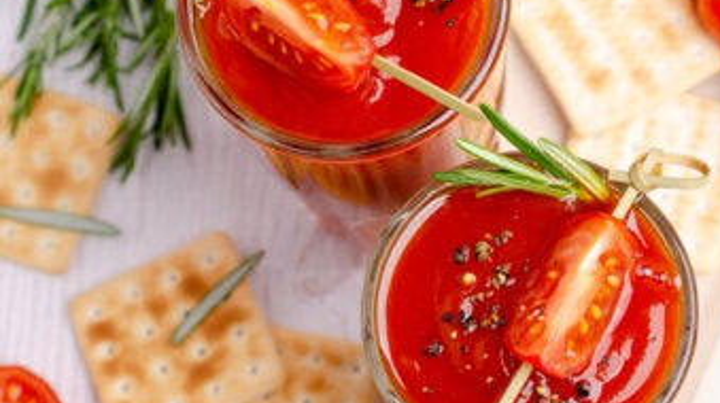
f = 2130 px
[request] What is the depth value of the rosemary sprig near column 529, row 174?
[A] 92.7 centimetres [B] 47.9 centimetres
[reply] B
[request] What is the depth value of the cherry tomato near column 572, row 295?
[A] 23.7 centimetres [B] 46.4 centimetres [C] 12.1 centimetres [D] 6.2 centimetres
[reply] B
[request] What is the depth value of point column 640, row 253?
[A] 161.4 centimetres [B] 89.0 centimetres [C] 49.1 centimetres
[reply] C
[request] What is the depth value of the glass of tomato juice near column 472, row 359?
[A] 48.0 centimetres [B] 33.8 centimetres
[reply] A
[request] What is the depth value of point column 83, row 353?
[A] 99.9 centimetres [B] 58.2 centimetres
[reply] B
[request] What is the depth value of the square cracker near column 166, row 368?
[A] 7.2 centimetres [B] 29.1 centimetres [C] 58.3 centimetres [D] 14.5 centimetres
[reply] C
